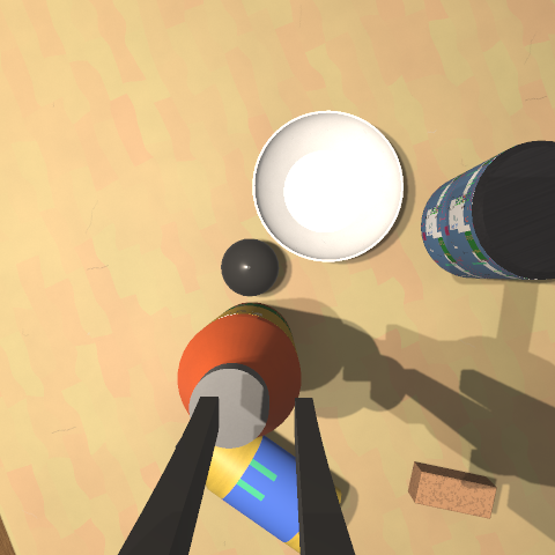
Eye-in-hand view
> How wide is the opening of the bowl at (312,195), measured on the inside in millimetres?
98 mm.
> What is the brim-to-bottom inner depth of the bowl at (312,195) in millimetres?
23 mm.
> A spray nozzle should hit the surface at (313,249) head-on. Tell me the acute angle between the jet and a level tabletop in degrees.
41 degrees.
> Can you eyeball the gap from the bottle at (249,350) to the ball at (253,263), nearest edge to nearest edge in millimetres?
5 mm.
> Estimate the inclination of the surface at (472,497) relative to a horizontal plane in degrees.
0 degrees.
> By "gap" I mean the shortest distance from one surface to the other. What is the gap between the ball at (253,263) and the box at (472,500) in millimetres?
164 mm.
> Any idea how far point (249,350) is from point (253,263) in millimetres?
126 mm.
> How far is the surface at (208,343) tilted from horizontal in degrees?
66 degrees.
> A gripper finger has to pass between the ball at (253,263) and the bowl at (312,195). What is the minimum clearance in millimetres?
7 mm.
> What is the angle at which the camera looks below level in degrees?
90 degrees.
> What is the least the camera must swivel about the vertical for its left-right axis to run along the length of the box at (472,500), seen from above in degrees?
12 degrees.
